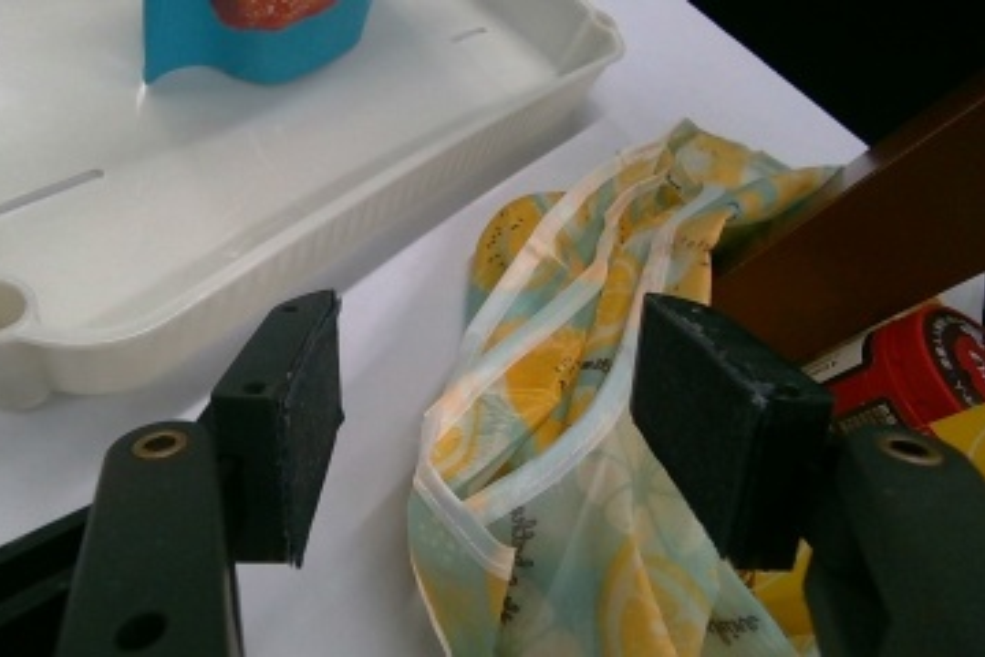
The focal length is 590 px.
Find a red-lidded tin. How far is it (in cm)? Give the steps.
Location: (923, 368)
Endpoints: (890, 324), (935, 418)
Apparent size = √((935 − 890)² + (418 − 324)²) = 104 px
Physical size ≈ 3.6 cm
Depth = focal length × physical size ÷ apparent size = 590 × 3.6 ÷ 104 = 20.4 cm
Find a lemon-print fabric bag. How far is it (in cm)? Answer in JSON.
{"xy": [567, 568], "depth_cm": 12.7}
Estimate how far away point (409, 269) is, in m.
0.222
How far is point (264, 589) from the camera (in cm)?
14.8
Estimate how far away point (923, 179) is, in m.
0.187
